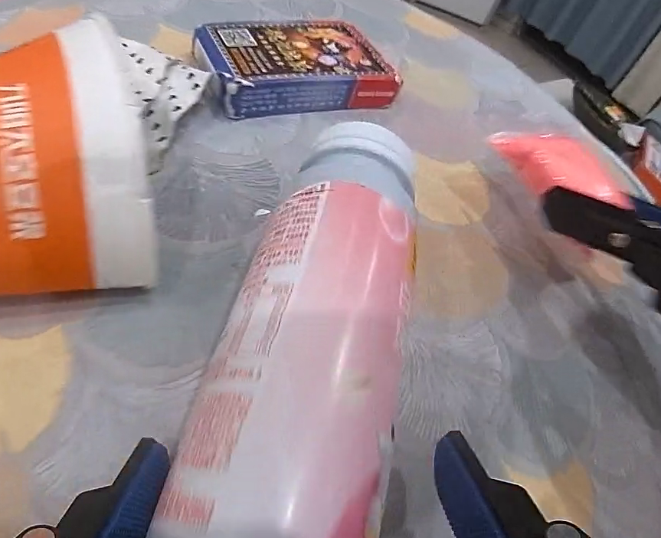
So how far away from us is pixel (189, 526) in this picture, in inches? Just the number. 3.0
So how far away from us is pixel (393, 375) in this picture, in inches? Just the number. 4.1
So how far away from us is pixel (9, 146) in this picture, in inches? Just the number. 4.0
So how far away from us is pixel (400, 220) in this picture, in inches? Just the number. 5.0
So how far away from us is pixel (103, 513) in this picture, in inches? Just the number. 2.8
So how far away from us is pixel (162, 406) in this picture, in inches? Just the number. 4.8
